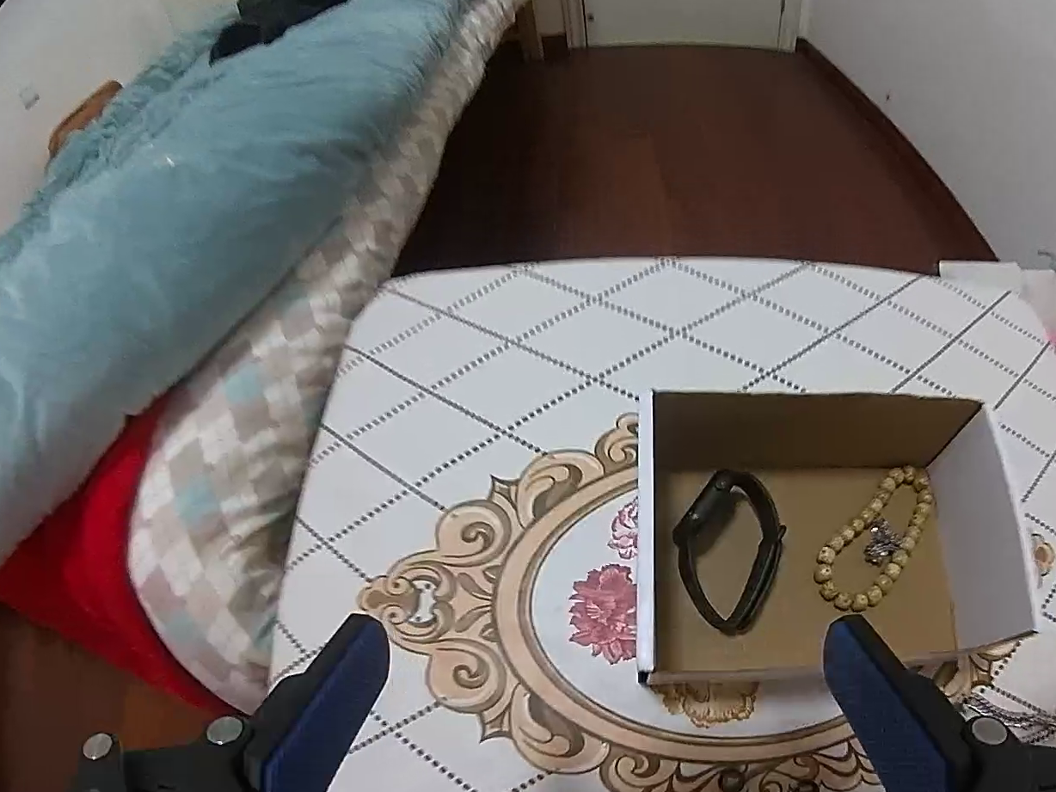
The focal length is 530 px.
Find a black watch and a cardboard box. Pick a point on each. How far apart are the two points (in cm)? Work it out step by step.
Black watch: at (716, 498), depth ≈ 23.9 cm
Cardboard box: at (821, 456), depth ≈ 26.3 cm
Gap in the image plane ≈ 6.6 cm
Depth gap = 26.3 − 23.9 = 2.4 cm
Total distance = √(gap in the image plane² + depth gap²) = √(6.6² + 2.4²) = 7.0 cm
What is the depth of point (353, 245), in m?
0.40
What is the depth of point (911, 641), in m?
0.23
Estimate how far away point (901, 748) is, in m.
0.07
